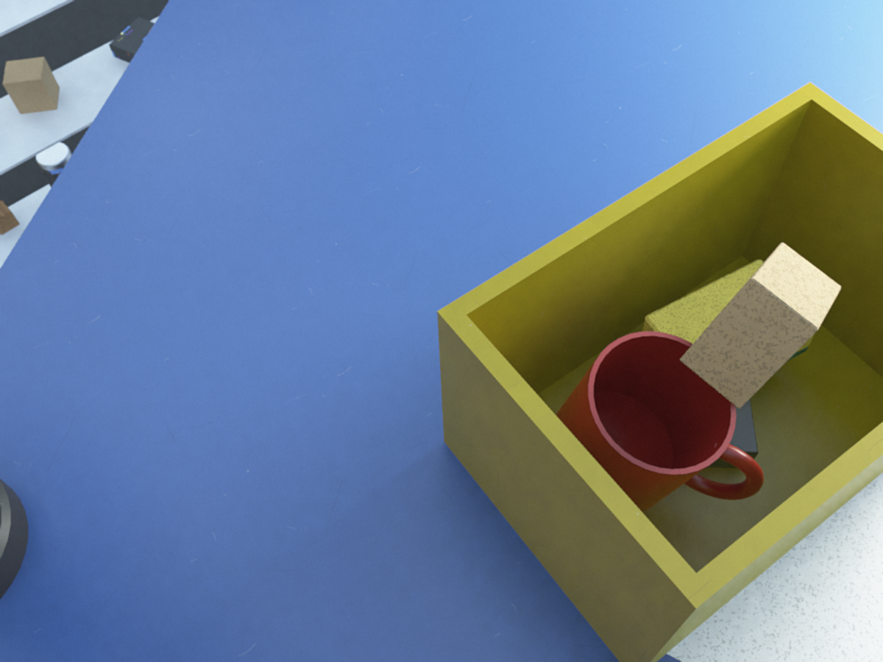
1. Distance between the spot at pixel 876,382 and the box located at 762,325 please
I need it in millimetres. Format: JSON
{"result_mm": 233}
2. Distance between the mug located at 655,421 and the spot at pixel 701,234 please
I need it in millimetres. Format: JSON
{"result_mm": 137}
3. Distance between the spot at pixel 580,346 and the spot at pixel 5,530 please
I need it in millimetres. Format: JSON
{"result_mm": 404}
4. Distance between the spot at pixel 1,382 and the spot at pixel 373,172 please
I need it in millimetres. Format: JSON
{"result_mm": 343}
